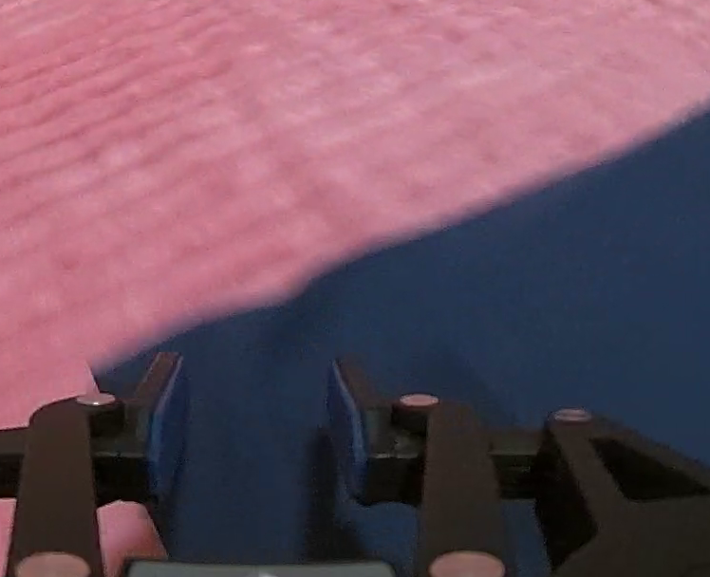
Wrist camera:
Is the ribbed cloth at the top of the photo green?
No, it's pink.
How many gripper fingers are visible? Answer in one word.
Two
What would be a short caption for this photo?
Gripper over pink fabric and a dark blue surface
Identify whichever of pixel (239, 167) and pixel (302, 334) lies farther from the camera.
pixel (239, 167)
